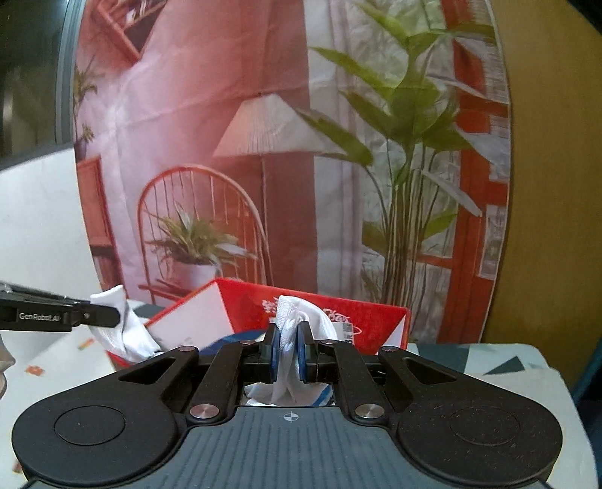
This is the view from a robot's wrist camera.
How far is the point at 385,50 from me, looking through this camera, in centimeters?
It's roughly 38.1 cm from the lens.

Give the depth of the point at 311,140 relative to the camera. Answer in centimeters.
About 49.7 cm from the camera.

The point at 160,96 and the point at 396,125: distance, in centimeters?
Looks like 55.3 cm.

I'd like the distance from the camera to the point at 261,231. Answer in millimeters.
It's 606 mm away.

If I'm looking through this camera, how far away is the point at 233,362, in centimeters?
Close to 8.0 cm.

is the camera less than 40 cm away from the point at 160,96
no

